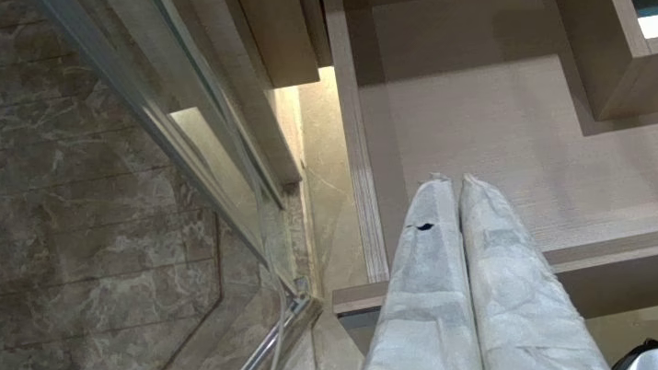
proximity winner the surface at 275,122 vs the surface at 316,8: The surface at 316,8
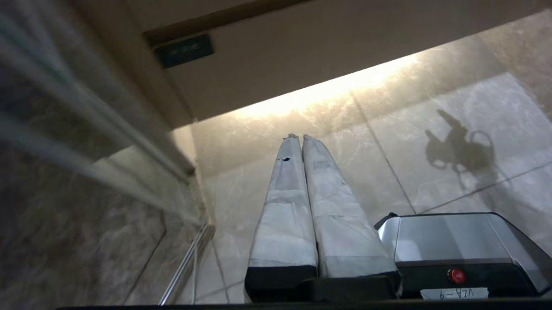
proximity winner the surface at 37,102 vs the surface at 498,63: The surface at 37,102
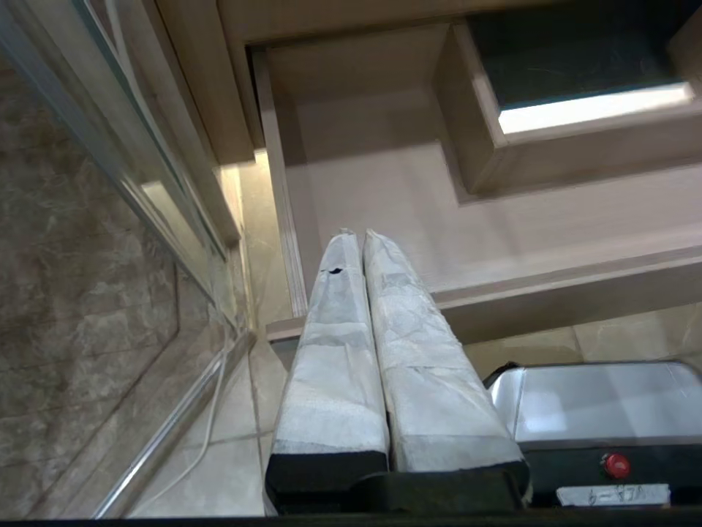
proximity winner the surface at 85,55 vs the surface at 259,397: The surface at 85,55
